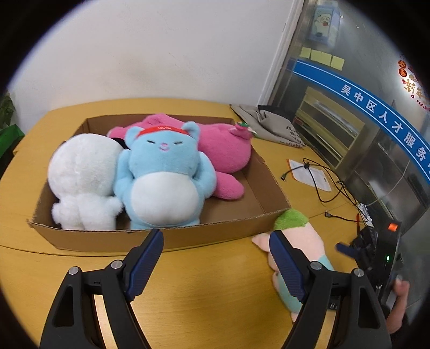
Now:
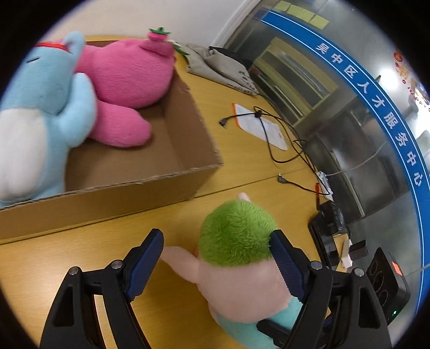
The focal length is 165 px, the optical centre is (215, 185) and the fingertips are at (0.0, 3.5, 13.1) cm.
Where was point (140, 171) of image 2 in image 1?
[240, 214]
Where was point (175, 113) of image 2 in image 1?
[255, 176]
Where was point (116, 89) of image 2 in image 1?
[219, 162]
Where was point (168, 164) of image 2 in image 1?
[255, 209]
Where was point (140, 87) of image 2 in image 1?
[234, 161]
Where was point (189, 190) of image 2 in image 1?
[270, 223]
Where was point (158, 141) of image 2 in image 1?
[247, 195]
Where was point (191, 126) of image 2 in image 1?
[267, 185]
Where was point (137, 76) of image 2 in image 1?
[232, 153]
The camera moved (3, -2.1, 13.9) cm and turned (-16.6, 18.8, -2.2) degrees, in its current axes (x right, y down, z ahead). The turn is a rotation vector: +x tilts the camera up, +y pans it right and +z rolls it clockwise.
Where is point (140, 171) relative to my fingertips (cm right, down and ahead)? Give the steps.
Match in image 1: (240, 214)
Lens distortion: too large to triangulate
Estimated depth ~ 18.3 cm
Right of the camera ~ -9.1 cm
Down from the camera ~ -1.6 cm
From the fingertips = (right, down, depth) - fingertips = (-9.1, -1.6, 18.3) - (0.0, 3.5, 13.1) = (-9.1, -5.1, 5.2) cm
Between the fingers? no
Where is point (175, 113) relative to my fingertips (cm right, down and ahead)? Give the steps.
Match in image 1: (255, 176)
Lens distortion: too large to triangulate
Estimated depth ~ 22.1 cm
Right of the camera ~ -5.9 cm
Down from the camera ~ -10.6 cm
From the fingertips = (right, down, depth) - fingertips = (-5.9, -10.6, 22.1) - (0.0, 3.5, 13.1) = (-5.9, -14.1, 9.0) cm
Between the fingers? no
